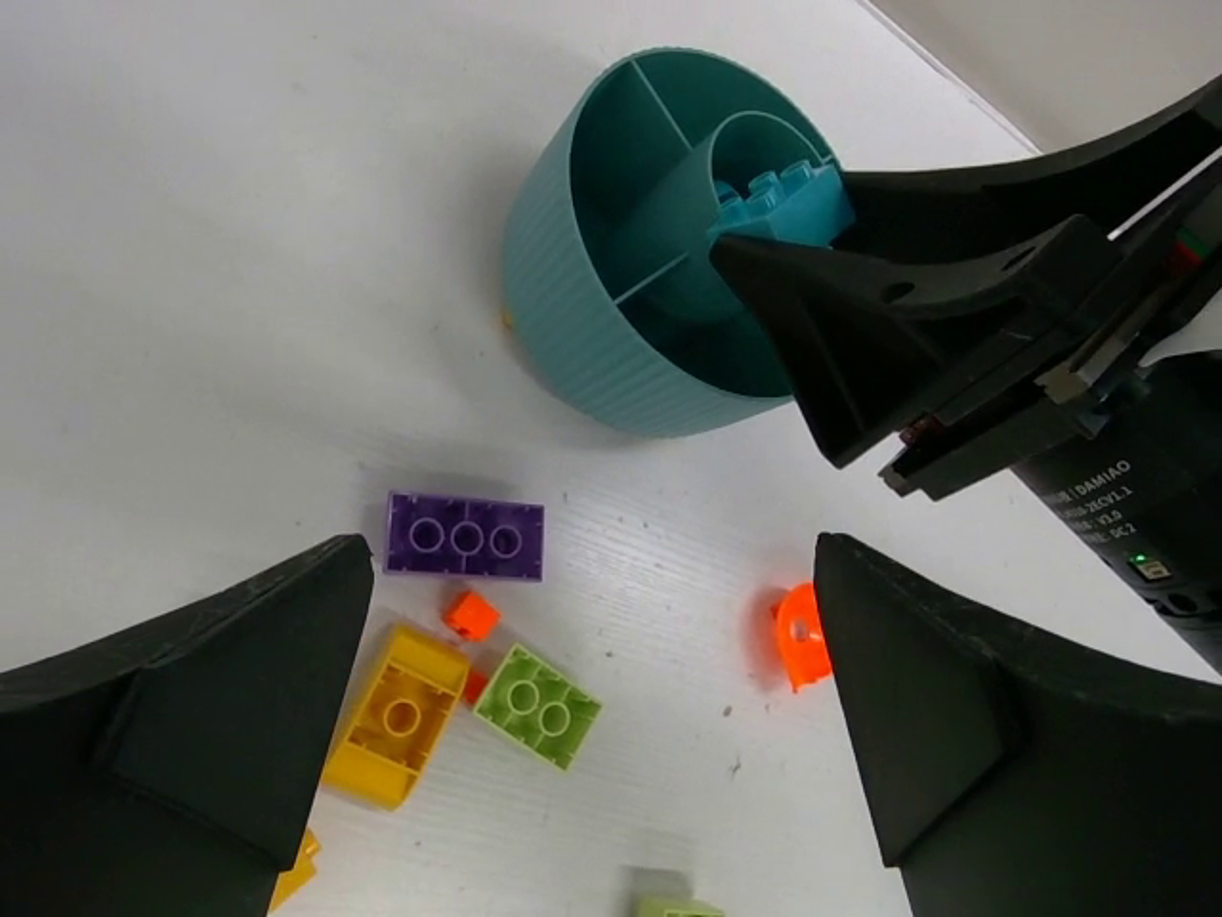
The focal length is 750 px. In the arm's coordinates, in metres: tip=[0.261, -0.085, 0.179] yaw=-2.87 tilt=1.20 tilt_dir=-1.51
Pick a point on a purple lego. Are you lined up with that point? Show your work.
Purple lego: pixel (451, 535)
Spot straight below the gripper: (390, 608)
Gap right in the picture ~ 0.017 m
Gap up in the picture ~ 0.027 m
Picture right, in the arm's axes = (cos(yaw), sin(yaw)) = (cos(-2.87), sin(-2.87)) = (-0.963, -0.268)
Picture up, in the arm's axes = (-sin(yaw), cos(yaw)) = (0.268, -0.963)
Move = gap right * picture right + gap up * picture up = 0.017 * (-0.963, -0.268) + 0.027 * (0.268, -0.963) = (-0.009, -0.031) m
New position = tip + move = (0.261, -0.085) + (-0.009, -0.031) = (0.252, -0.116) m
Distance to move = sqrt((-0.009)**2 + (-0.031)**2) = 0.032 m
Lined up (within 0.02 m)? 0.032 >= 0.02, so no
